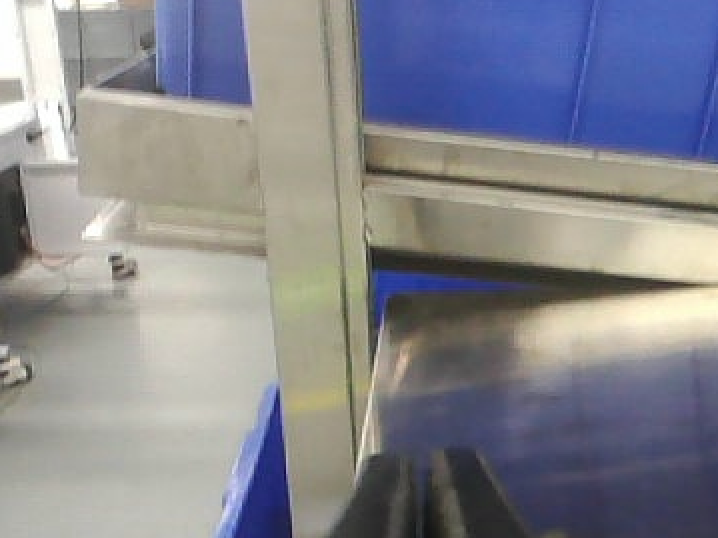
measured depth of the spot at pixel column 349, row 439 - 690 mm
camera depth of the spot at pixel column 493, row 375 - 533 mm
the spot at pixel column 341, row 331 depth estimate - 661 mm
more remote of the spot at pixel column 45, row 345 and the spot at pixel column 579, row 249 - The spot at pixel column 45, row 345
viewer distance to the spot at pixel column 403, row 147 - 668 mm
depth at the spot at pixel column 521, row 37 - 726 mm
